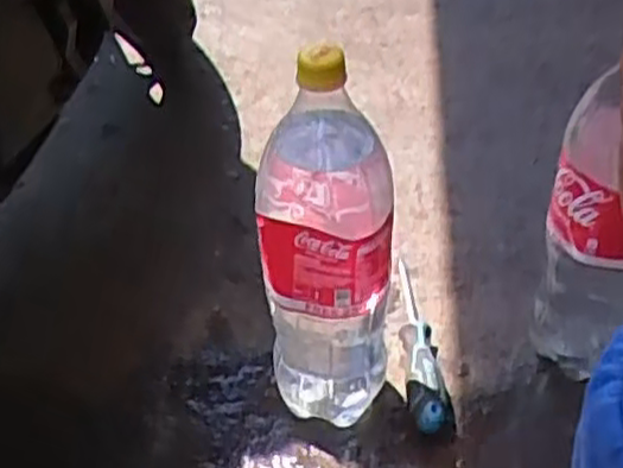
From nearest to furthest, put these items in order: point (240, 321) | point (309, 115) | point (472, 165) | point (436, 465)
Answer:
point (309, 115)
point (436, 465)
point (240, 321)
point (472, 165)

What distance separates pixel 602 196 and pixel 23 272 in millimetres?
561

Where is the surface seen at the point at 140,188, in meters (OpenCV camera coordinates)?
(-0.190, -0.051, 0.951)

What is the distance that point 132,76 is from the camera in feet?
3.600

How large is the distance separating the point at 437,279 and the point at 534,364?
13.7 cm

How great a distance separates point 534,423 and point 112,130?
556mm

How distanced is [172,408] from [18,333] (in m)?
0.183

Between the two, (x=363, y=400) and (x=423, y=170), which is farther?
(x=423, y=170)

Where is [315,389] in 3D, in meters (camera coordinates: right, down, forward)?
(0.003, 0.136, 0.752)

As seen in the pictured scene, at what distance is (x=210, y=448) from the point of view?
716mm

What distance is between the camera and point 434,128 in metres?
1.130

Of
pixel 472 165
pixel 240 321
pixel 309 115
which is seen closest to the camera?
pixel 309 115

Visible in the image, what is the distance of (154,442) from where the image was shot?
2.385 ft

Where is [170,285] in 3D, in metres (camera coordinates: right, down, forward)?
(-0.144, 0.053, 0.872)

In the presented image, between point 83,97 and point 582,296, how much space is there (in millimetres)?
611

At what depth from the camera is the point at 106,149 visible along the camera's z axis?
968 millimetres

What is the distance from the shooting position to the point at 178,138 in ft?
3.229

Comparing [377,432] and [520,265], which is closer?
[377,432]

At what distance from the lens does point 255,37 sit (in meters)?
1.170

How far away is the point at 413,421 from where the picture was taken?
73.2 cm

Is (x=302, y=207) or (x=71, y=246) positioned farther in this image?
(x=71, y=246)

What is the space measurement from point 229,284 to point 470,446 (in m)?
0.281

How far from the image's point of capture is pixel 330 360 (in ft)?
2.276
